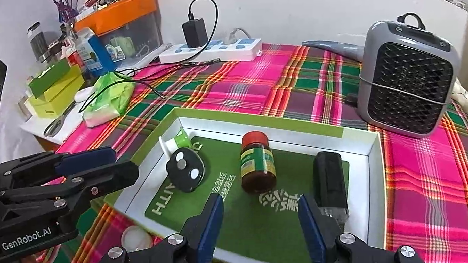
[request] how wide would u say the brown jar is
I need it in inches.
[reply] 1.1 inches
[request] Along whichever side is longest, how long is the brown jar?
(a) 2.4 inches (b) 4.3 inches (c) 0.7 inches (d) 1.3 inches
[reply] a
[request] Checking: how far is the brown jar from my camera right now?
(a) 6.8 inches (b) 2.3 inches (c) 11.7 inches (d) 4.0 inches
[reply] a
